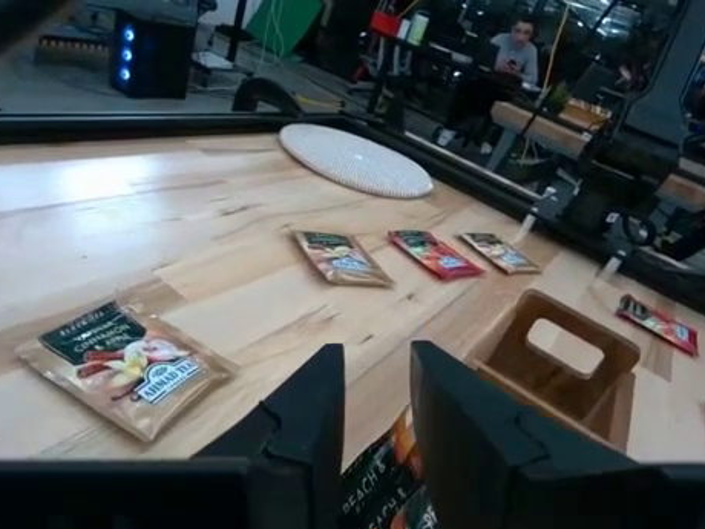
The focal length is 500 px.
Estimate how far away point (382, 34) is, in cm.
382.7
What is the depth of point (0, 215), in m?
0.298
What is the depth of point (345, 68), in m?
4.213
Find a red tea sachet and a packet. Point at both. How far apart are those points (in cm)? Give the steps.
Red tea sachet: pixel (633, 312), depth ≈ 47.7 cm
Packet: pixel (426, 247), depth ≈ 45.4 cm
Offset across the image ≈ 21.4 cm
Depth offset = 47.7 - 45.4 = 2.3 cm
Straight-line distance = √(offset across the image² + depth offset²) = √(21.4² + 2.3²) = 21.5 cm
